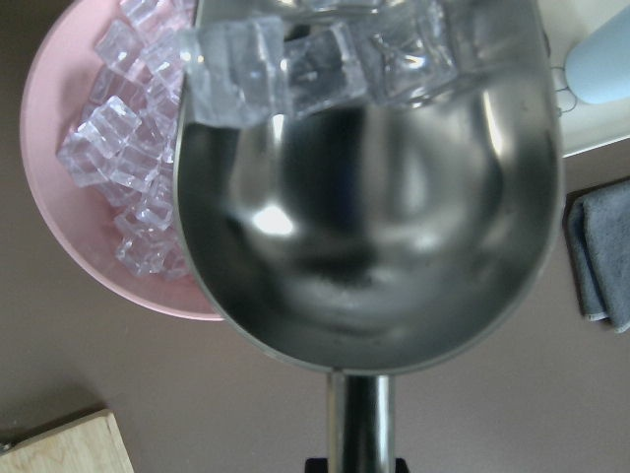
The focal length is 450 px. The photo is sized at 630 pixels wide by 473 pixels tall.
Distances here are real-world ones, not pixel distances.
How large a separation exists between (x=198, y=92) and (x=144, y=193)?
15.2 cm

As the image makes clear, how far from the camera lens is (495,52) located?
0.140m

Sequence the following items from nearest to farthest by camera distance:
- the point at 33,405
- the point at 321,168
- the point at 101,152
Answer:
the point at 321,168, the point at 101,152, the point at 33,405

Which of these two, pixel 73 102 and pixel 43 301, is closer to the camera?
pixel 73 102

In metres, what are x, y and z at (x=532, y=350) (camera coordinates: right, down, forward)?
(0.187, 0.100, 0.394)

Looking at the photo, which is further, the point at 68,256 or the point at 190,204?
the point at 68,256

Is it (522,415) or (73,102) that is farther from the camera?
(522,415)

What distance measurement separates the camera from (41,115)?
0.793 feet

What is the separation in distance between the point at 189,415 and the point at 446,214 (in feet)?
0.853

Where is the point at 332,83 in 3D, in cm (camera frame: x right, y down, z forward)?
(0.5, -4.6, 13.9)

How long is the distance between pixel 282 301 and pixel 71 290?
234mm

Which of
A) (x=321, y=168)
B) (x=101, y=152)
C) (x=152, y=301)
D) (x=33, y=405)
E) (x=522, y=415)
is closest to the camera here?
(x=321, y=168)

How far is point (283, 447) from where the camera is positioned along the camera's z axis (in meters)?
0.339

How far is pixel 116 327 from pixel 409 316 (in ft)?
0.815

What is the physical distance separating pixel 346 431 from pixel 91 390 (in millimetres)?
262

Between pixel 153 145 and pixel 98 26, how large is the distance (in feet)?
0.229

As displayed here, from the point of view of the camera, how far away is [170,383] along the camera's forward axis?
0.323 metres

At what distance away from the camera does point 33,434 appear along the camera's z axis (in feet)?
0.985

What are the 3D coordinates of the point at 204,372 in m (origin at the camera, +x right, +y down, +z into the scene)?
(-0.081, 0.100, 0.329)

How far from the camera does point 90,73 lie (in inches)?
10.50

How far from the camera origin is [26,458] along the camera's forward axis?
0.933ft

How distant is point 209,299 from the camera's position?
0.437ft

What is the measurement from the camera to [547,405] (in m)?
0.395
